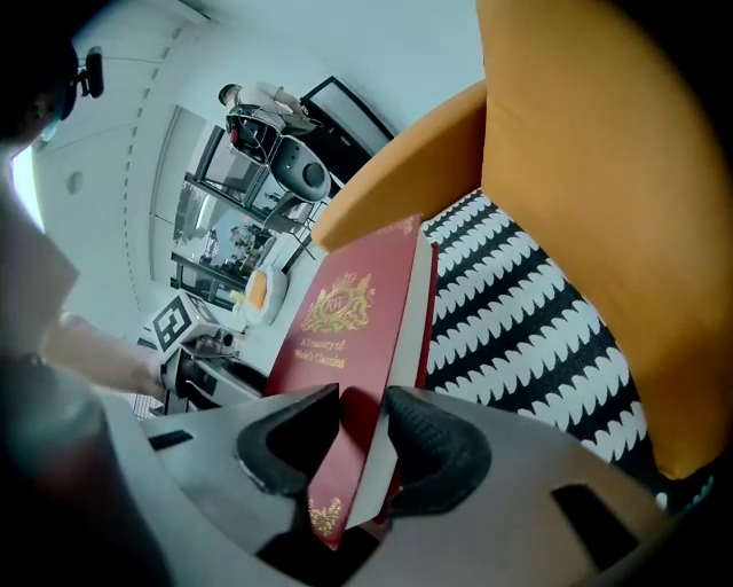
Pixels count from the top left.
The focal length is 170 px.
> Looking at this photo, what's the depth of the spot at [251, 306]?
7.3 feet
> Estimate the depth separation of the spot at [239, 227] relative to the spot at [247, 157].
5.1 feet
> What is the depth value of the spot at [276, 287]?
6.9 feet
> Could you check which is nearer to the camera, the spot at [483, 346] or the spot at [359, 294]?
The spot at [359, 294]
